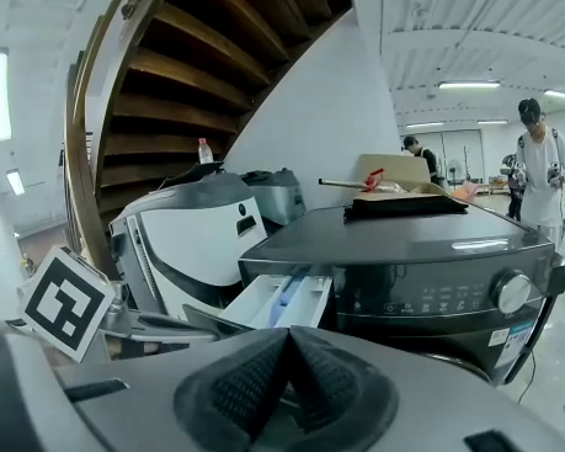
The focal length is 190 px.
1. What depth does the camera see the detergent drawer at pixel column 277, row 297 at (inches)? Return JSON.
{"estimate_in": 12.3}
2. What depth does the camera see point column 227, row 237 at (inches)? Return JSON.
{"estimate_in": 26.5}
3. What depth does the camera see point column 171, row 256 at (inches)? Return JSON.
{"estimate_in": 23.7}
